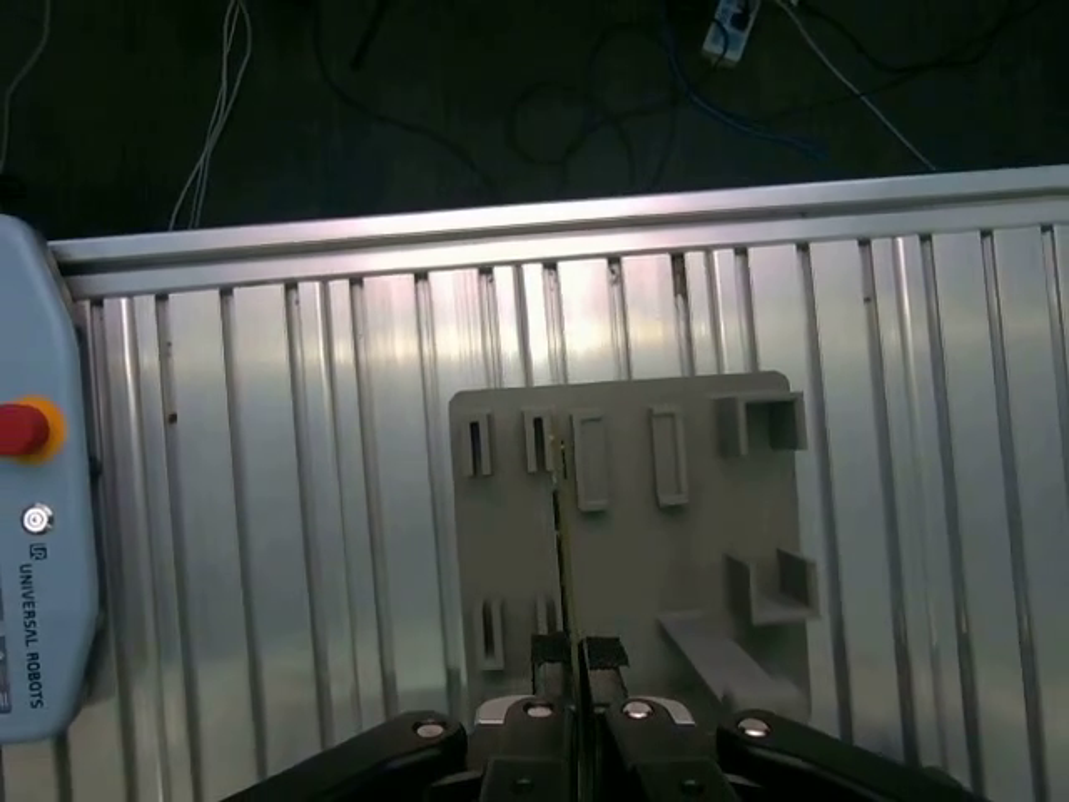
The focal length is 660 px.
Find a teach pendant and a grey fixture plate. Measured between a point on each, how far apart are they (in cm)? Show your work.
Teach pendant: at (30, 552), depth ~ 36.2 cm
Grey fixture plate: at (653, 552), depth ~ 39.6 cm
Offset across the image ~ 35.0 cm
Depth offset = 39.6 - 36.2 = 3.4 cm
Total distance = sqrt(offset across the image**2 + depth offset**2) = sqrt(35.0**2 + 3.4**2) = 35.2 cm
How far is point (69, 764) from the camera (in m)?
0.40
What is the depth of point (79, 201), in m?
1.23
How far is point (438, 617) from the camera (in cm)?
40.1
